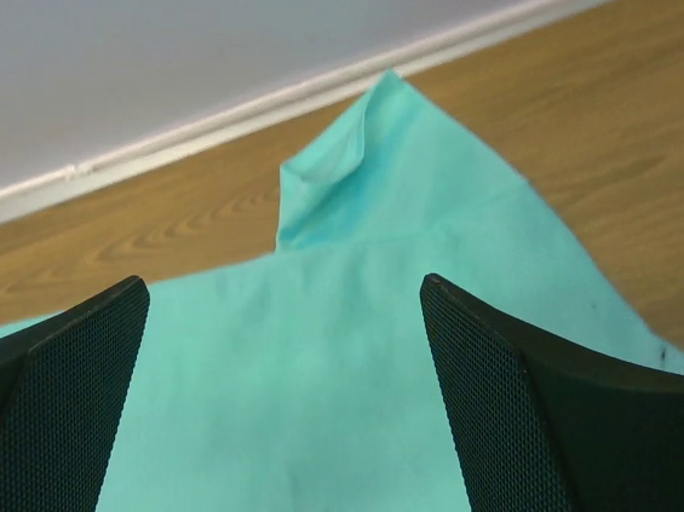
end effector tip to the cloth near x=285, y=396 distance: 21 cm.
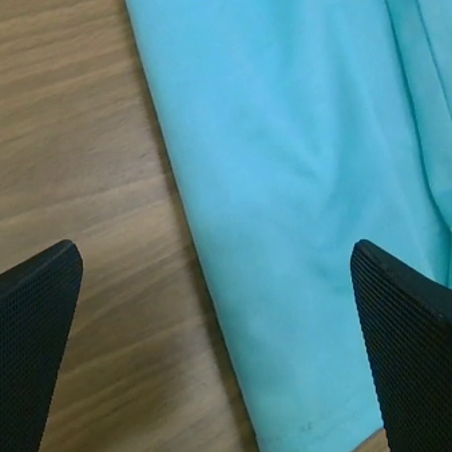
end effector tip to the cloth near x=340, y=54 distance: 14 cm.
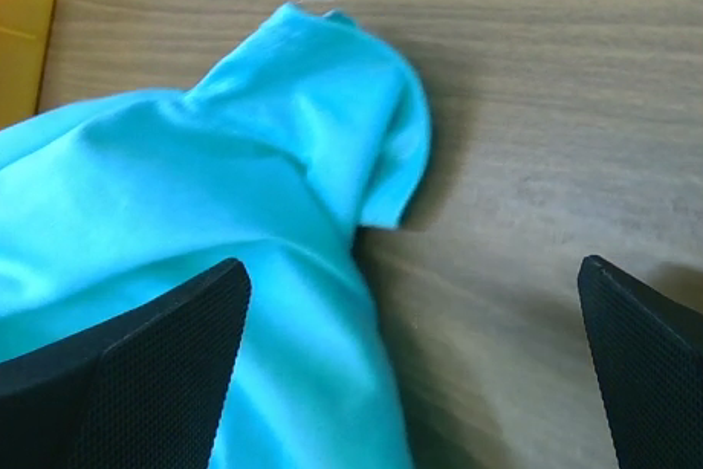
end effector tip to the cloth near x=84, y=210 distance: 12 cm.
